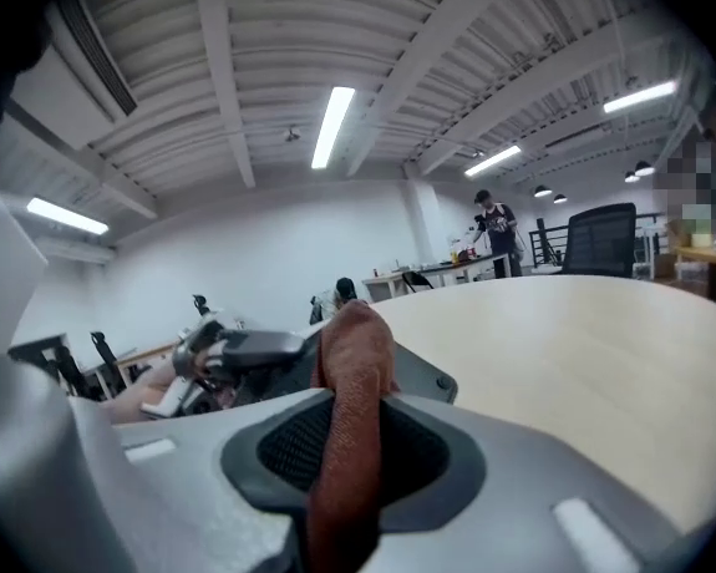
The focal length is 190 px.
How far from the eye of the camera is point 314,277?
3.169 metres

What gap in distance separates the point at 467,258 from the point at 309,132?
2.702m

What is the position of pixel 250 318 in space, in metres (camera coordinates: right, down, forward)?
(-1.767, 0.509, 2.814)

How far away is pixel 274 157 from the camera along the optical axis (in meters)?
2.589

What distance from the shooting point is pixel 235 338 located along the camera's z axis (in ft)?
0.491

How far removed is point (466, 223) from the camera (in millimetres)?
4369

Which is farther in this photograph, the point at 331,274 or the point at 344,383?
the point at 331,274

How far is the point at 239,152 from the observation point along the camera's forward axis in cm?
189.2

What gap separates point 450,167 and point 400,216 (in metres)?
2.147

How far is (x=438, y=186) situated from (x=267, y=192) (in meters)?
3.819

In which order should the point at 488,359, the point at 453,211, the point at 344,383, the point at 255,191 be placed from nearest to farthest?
the point at 344,383 → the point at 488,359 → the point at 255,191 → the point at 453,211

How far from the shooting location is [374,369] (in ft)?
0.314

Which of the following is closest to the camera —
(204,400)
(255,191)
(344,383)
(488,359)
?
(344,383)

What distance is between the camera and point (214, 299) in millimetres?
2619

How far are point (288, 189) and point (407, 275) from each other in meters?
2.597

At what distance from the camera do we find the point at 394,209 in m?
3.718

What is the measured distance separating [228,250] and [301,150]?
2027mm

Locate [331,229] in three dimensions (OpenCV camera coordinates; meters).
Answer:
(-0.466, -1.020, 3.289)

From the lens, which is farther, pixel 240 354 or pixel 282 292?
pixel 282 292

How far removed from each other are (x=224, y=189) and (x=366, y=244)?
274.3 cm

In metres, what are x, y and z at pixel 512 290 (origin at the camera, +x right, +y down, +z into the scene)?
(0.452, 0.007, 0.460)

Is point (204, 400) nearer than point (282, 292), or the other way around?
point (204, 400)

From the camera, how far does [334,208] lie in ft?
10.861
